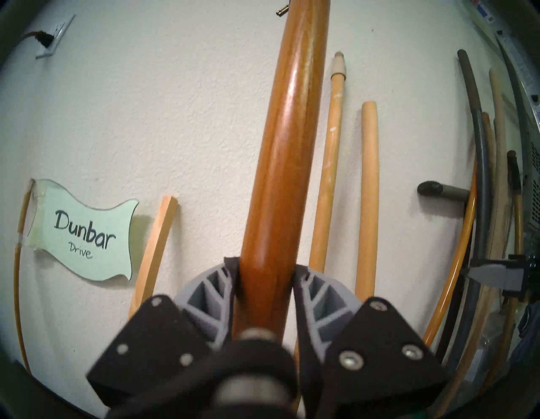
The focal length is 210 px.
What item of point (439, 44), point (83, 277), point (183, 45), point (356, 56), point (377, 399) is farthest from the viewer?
point (439, 44)

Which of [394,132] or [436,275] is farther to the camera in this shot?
[436,275]

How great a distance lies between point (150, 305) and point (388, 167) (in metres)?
0.484

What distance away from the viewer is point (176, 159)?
33.9cm

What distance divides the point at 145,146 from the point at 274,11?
0.371 m

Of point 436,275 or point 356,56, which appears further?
point 436,275

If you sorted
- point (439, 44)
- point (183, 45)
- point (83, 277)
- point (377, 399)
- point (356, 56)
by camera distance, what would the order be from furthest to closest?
point (439, 44) → point (356, 56) → point (183, 45) → point (83, 277) → point (377, 399)

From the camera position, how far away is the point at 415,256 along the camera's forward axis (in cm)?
45.7

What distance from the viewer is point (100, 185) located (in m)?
0.314

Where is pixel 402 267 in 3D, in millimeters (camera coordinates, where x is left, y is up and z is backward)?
(-316, -139, -451)

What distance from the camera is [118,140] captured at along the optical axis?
0.317 meters

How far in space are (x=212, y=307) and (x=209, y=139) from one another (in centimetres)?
31.5

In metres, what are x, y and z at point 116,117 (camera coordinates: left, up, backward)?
(0.262, 0.156, -0.313)

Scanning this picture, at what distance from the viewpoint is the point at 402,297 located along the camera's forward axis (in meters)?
0.457

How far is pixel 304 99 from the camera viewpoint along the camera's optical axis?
111 millimetres

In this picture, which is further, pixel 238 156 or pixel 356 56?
pixel 356 56

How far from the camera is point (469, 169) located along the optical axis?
0.490 meters

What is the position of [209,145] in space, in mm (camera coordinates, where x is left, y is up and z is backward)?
(102, 109, -349)

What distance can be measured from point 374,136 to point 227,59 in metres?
0.307

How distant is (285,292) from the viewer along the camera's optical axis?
116 mm

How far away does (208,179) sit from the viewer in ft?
1.154

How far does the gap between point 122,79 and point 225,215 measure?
1.002ft

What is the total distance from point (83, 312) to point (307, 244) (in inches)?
17.79
